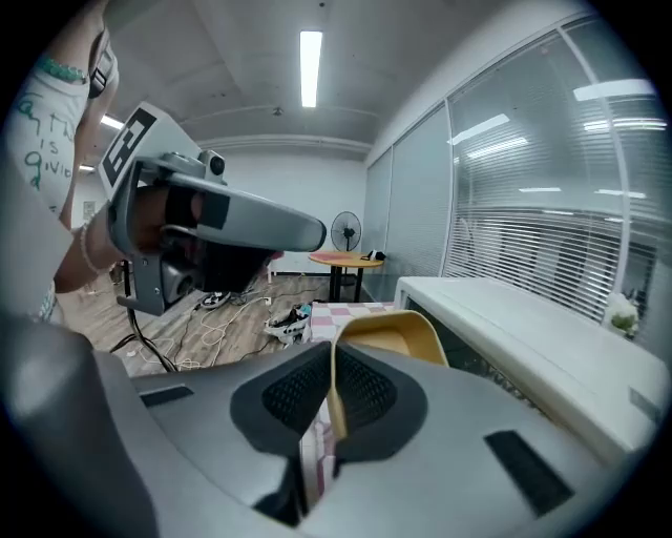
- Is point (284, 170) less than 4 m away from where the picture was taken? True or false?
- True.
- Estimate the true distance between point (301, 229) and point (284, 170). Tell me briefly.
- Roughly 3.53 m.
- How far into the scene is point (434, 256), counting from the camera? Answer in a sentence.
- I'd estimate 1.22 m.
- Which has the lower depth value, point (316, 330) or point (301, 229)? Answer in a sentence.
- The nearer one is point (301, 229).
- depth of point (333, 199)
Answer in a sentence.
- Point (333, 199) sits about 3.06 m away.
